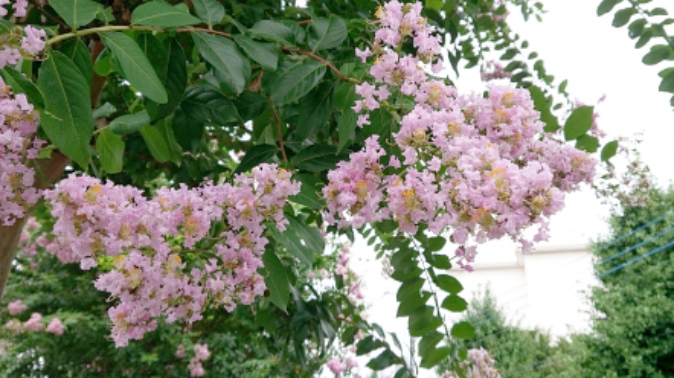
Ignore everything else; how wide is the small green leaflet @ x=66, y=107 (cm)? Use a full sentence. Edge to edge, the small green leaflet @ x=66, y=107 spans 2.9 cm.
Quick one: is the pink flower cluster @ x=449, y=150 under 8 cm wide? Nope
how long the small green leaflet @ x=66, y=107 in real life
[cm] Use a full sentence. Along its longest axis, the small green leaflet @ x=66, y=107 measures 6.9 cm.
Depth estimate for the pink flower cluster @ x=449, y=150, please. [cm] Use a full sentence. The distance from the camera to the pink flower cluster @ x=449, y=150 is 54.3 cm.
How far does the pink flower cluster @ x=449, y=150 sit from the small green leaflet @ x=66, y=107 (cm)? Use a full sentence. The estimated distance from the pink flower cluster @ x=449, y=150 to the small green leaflet @ x=66, y=107 is 23.9 cm.
